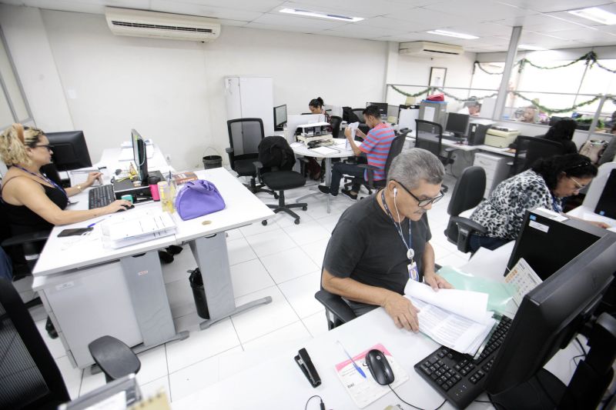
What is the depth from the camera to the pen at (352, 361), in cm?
96.9
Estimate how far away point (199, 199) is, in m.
2.037
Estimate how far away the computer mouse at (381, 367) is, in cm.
94.7
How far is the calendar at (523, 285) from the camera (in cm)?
124.7
